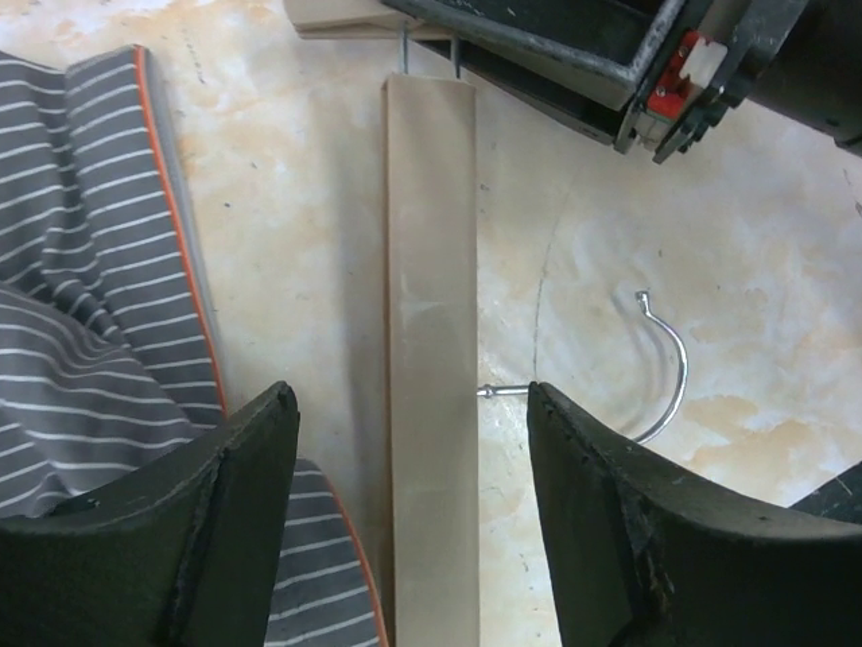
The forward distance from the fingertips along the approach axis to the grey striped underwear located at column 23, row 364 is 0.6 centimeters.
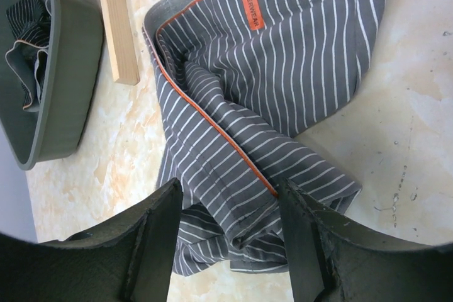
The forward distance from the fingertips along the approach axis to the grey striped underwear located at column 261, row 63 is 7.4 centimeters.
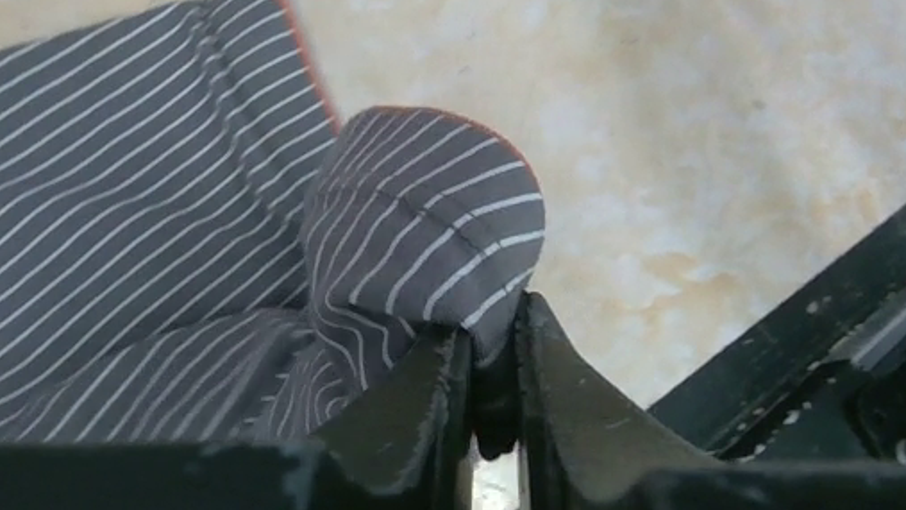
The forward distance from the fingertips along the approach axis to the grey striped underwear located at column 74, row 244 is 6.6 centimeters.
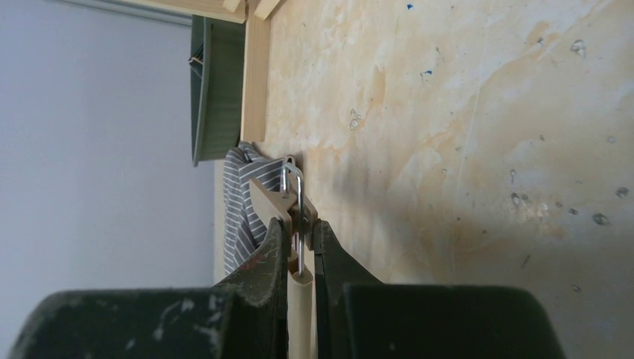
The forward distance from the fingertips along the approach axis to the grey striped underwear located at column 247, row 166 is 13.5 centimeters.
